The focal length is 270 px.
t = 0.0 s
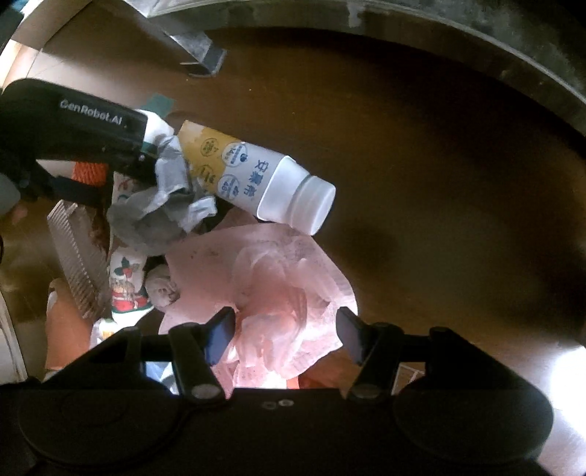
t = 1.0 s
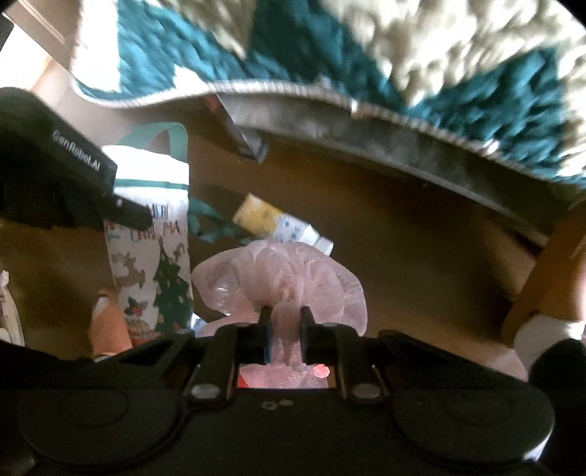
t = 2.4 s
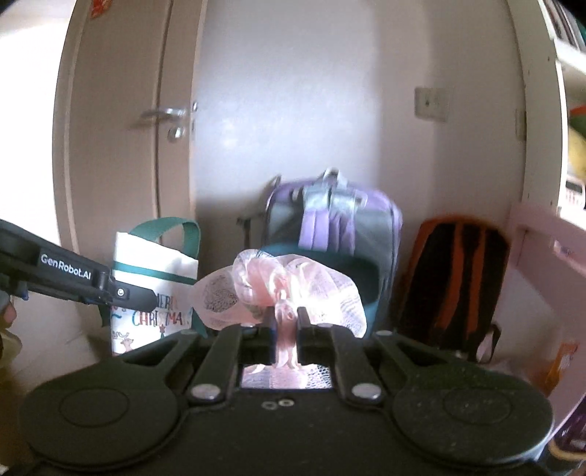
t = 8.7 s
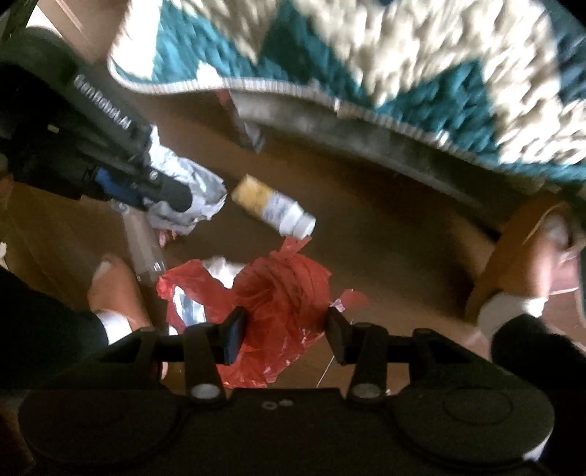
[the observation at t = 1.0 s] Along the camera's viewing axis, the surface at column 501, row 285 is 31.5 cm out.
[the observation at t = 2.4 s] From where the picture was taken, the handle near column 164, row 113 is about 67.6 cm away.
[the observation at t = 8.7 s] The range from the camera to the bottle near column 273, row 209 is 40.1 cm.
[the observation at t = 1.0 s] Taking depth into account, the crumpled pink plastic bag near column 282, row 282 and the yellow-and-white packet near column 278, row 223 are 21.1 cm apart.
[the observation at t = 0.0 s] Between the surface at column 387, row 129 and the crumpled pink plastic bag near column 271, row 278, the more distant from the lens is the surface at column 387, row 129.
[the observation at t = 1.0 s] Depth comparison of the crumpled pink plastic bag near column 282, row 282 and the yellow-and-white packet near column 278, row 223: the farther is the yellow-and-white packet.
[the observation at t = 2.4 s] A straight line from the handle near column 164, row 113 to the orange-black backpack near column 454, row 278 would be 90.8 cm long.
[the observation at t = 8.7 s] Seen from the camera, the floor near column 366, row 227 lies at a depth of 42.8 cm.
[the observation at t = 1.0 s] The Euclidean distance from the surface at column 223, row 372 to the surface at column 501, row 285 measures 41.9 cm.
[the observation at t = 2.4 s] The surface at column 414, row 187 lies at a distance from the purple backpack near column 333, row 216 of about 27.8 cm.
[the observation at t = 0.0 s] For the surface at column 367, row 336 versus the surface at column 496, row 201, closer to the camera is the surface at column 367, row 336.
